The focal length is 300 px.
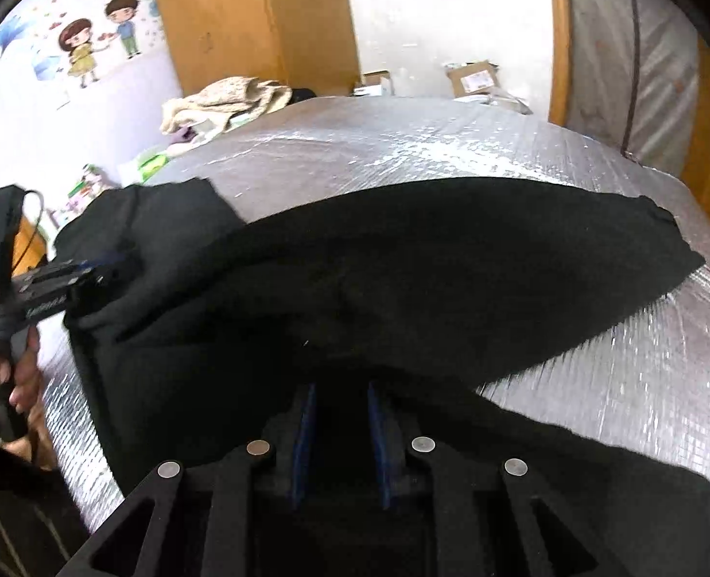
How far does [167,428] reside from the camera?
11.4cm

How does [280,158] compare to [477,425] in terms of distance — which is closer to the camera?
[477,425]

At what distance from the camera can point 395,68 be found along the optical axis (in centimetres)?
119.4

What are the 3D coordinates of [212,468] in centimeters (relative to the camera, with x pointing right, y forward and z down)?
(-3.9, 6.5, 4.9)

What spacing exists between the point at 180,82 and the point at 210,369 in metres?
1.813

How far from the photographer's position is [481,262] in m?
0.157

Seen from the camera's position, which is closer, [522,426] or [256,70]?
[522,426]

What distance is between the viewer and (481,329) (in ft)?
0.437

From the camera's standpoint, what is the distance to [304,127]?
40.8 cm

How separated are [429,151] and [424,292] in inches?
8.20

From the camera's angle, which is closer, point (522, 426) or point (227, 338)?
point (522, 426)

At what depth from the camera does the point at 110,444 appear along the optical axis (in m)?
0.104

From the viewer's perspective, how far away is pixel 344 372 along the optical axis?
0.130m

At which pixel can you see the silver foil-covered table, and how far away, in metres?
(445, 138), 0.315 metres

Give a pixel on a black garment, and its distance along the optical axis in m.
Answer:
(445, 269), 0.156 m

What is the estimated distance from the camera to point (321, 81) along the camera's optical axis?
3.634ft

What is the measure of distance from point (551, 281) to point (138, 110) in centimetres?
182.2

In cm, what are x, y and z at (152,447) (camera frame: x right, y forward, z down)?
(-9.9, 10.7, 7.6)

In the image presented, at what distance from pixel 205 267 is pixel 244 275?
28mm
